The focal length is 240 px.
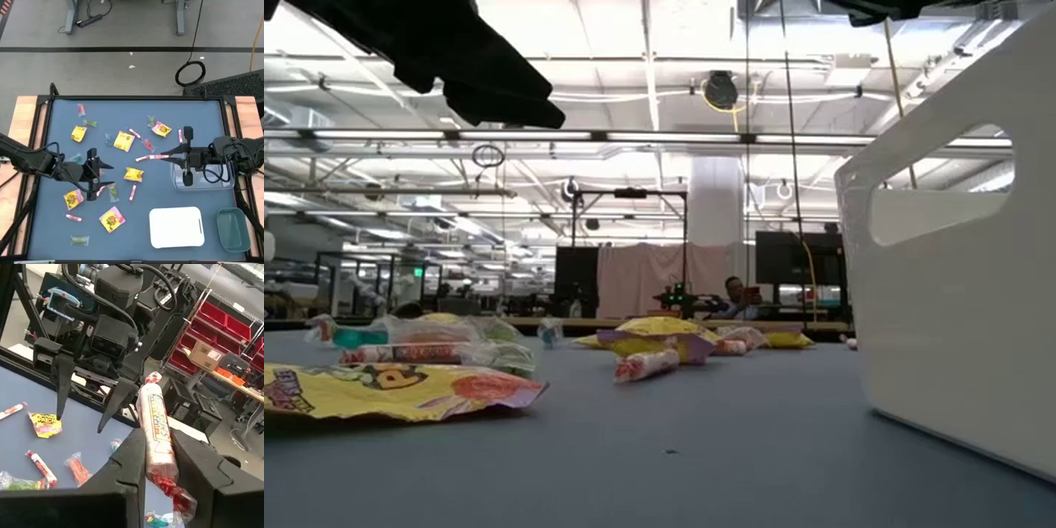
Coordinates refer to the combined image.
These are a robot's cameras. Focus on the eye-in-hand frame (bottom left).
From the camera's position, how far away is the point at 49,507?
0.035 metres

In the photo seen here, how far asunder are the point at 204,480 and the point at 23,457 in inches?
16.59

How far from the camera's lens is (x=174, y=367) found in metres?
4.406

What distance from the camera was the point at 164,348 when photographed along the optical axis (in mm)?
4584

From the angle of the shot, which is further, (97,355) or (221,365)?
(221,365)

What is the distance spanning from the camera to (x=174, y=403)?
7.696ft

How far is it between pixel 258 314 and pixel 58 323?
3.775 m

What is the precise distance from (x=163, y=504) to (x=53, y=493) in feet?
1.640

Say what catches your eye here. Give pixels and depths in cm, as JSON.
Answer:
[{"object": "pink-red stick candy", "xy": [155, 422], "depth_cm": 10.7}]

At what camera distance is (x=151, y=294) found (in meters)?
0.460

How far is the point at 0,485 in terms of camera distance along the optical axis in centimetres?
35.3

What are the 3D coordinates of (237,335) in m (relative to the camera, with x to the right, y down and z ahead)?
(1.866, -1.072, 4.175)

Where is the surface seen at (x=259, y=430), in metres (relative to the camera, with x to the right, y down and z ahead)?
(2.296, 0.624, 4.205)

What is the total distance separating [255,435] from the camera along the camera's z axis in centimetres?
409.4

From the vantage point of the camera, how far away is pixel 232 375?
3.128 m

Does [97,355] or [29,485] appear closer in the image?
[97,355]

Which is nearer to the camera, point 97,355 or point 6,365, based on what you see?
point 97,355
